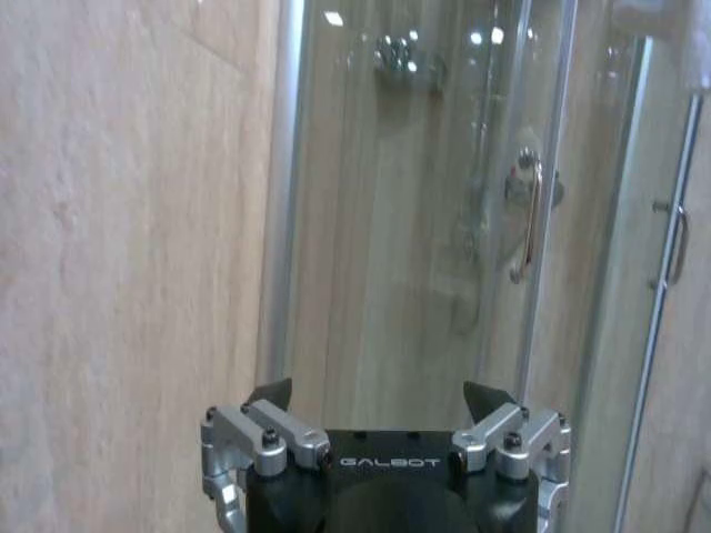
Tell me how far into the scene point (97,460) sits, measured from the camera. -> Point (97,460) sits about 15.1 in away.
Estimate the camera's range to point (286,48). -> I'd estimate 22.8 in.
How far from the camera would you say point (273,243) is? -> It's about 23.5 in away.
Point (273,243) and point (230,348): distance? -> I get 5.6 in.
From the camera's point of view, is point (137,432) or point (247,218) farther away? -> Point (247,218) is the farther one.
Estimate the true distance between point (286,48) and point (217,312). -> I get 12.9 in.
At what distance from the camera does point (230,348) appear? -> It's 21.1 in away.
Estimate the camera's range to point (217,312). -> It's 20.0 in away.
